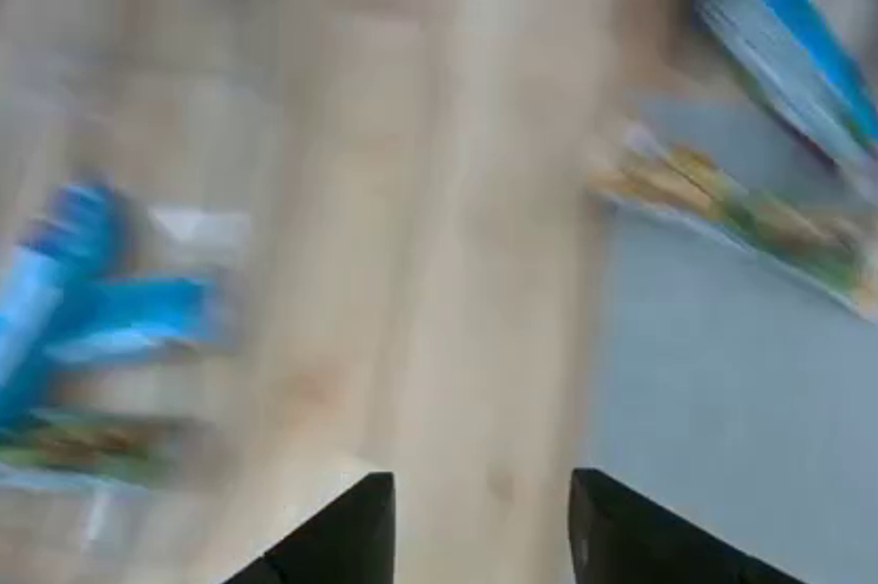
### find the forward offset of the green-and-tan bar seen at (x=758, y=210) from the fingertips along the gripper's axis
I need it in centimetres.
Approx. 21.1 centimetres.

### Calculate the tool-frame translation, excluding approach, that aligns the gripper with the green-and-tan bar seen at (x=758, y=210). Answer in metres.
It's 0.136 metres right and 0.025 metres up in the gripper's frame.

